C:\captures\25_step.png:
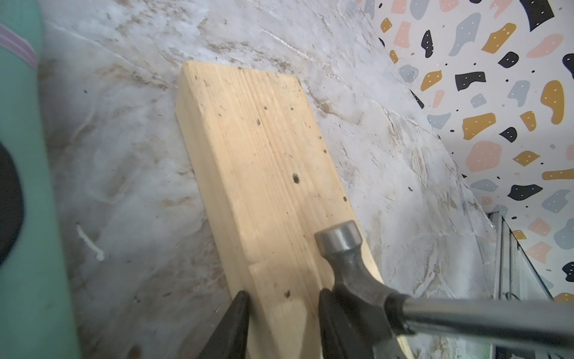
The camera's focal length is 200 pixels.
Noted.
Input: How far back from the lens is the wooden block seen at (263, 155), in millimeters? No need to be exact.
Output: 109 mm
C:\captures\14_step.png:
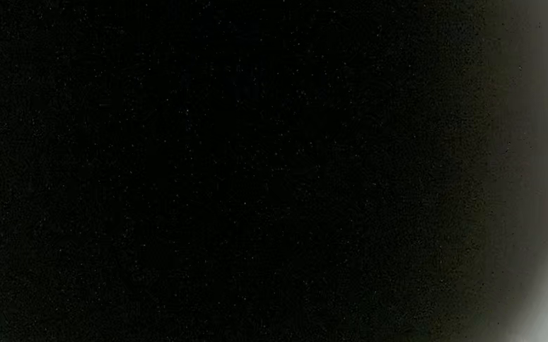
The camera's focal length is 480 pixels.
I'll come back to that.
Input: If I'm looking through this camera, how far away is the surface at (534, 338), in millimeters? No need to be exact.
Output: 244 mm
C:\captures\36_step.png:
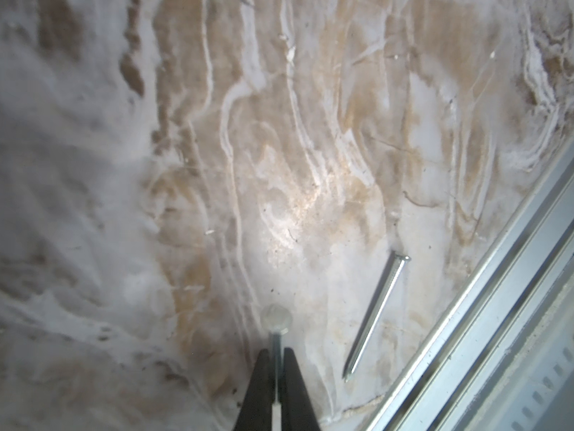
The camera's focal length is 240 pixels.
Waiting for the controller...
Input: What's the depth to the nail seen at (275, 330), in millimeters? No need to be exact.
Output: 93 mm
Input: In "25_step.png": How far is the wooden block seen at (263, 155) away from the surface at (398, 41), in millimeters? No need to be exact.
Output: 477 mm
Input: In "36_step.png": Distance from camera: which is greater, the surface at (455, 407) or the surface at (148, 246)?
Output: The surface at (455, 407)
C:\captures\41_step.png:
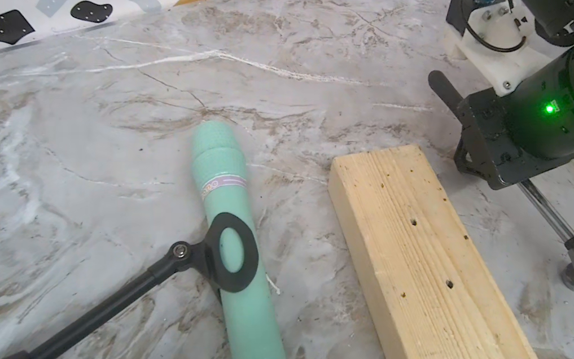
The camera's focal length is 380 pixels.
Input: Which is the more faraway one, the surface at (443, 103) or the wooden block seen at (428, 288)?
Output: The surface at (443, 103)
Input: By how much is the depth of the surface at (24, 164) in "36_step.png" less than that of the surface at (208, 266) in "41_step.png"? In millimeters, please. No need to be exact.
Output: 205 mm
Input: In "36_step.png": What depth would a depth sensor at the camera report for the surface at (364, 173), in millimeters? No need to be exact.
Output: 97 mm
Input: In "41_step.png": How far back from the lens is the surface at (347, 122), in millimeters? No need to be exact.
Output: 391 mm
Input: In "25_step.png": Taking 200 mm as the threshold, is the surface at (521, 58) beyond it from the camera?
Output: Yes
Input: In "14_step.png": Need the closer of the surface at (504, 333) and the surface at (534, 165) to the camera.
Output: The surface at (504, 333)
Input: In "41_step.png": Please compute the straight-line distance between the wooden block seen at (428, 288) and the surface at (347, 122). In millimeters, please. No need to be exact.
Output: 193 mm
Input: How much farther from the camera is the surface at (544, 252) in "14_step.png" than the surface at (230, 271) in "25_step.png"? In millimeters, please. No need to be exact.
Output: 158 mm
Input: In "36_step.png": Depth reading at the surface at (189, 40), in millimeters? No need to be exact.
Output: 71 mm
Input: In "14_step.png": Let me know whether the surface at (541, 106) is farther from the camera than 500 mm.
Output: No
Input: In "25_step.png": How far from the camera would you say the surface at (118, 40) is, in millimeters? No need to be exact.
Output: 125 mm
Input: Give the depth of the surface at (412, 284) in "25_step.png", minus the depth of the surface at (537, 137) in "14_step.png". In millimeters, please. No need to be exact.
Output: -87 mm
